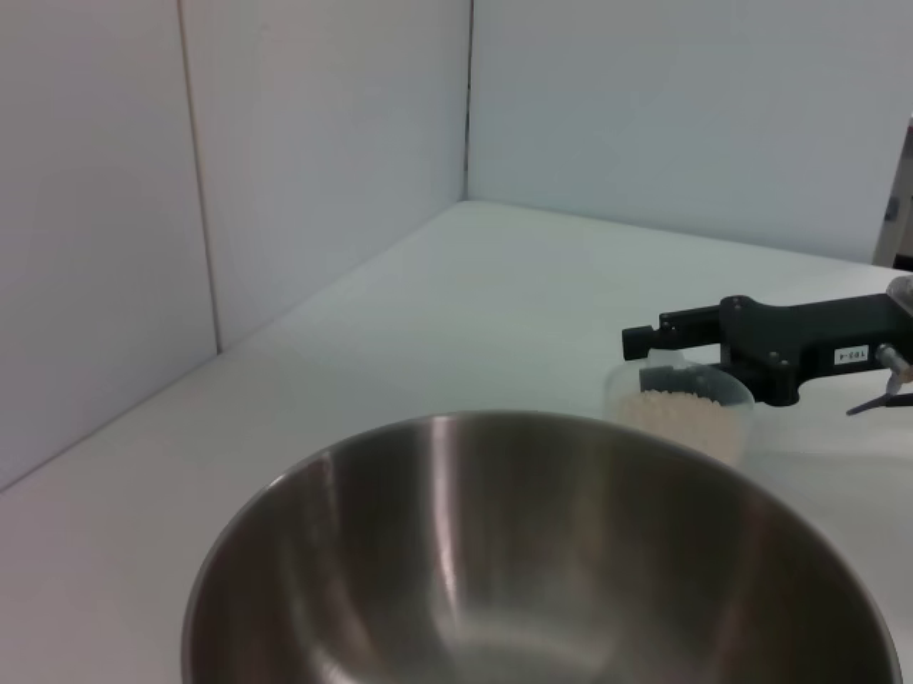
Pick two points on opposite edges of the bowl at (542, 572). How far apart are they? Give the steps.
True span ≈ 21.7 cm
Edge pixels: (213, 547), (832, 547)
Apparent span = 832 - 213 = 619 px
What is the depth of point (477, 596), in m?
0.382
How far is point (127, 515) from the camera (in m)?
0.453
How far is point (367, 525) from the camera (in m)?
0.357
